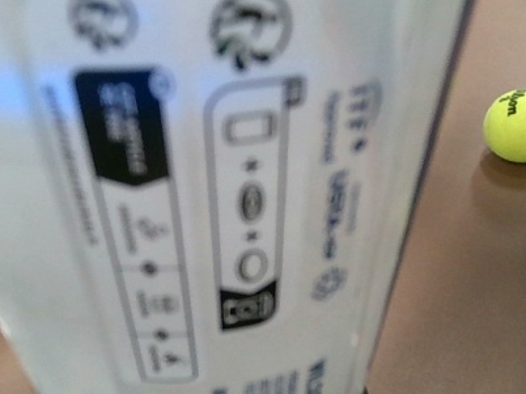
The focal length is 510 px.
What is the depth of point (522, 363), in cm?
34.7
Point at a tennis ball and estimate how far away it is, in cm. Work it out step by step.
Pixel: (525, 122)
Endpoints: (524, 89), (524, 162)
Span in pixels = 162 − 89 = 73 px
Real span ≈ 6.7 cm
Distance = focal length × real span ÷ span in pixels = 510 × 6.7 ÷ 73 = 46.8 cm
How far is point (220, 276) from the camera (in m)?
0.058
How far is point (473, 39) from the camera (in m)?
0.666
